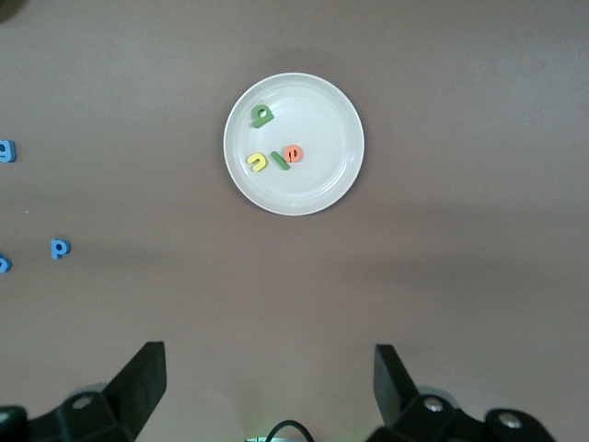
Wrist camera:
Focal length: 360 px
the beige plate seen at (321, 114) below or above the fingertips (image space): above
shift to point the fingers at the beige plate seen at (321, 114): right by 5.0 cm, up by 17.3 cm
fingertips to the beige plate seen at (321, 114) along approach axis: 36.8 cm
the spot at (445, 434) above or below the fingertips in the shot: below
